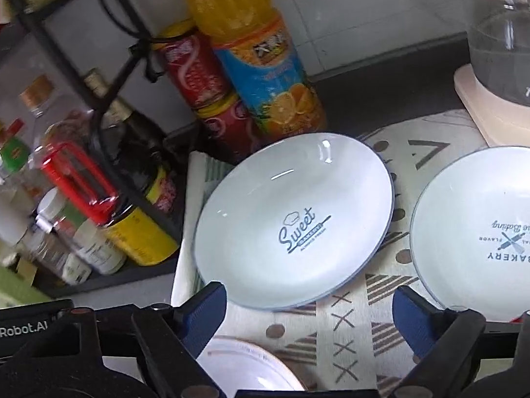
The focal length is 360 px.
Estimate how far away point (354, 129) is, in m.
0.419
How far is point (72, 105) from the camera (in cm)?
28.1
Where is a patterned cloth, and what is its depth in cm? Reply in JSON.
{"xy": [339, 341], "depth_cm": 27.3}
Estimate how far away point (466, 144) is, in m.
0.346
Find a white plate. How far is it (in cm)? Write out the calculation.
Position in the image: (298, 218)
Edges: (209, 281), (381, 161)
Span in the image = sqrt((381 - 209)^2 + (281 - 161)^2) = 210 px
Actual span ≈ 19.5 cm
Depth = focal length * actual span / span in the image = 360 * 19.5 / 210 = 33.4 cm
